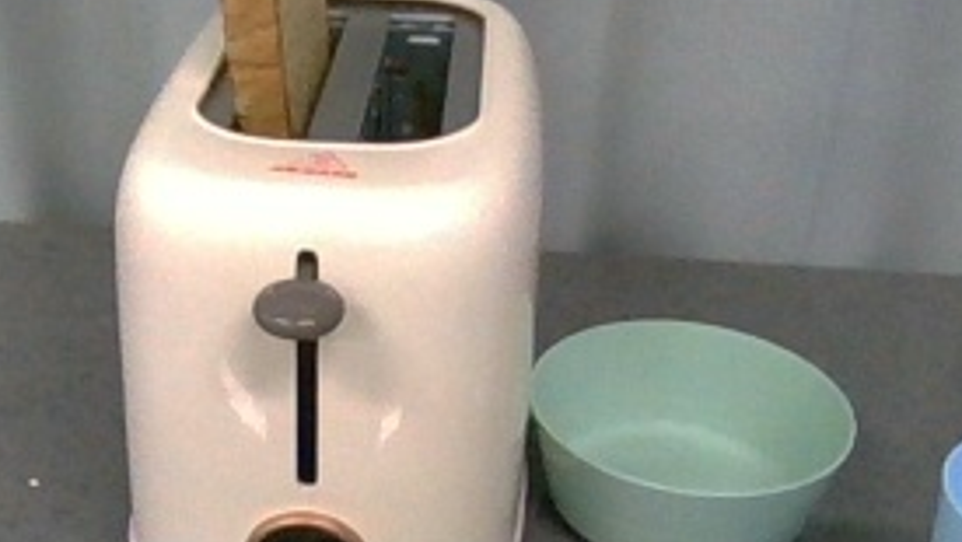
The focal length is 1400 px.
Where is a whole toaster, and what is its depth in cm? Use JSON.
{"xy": [320, 288], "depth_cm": 37.6}
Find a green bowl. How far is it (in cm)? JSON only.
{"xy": [694, 442], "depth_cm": 57.1}
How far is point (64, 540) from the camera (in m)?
0.514
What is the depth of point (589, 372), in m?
0.564
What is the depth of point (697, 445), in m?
0.569
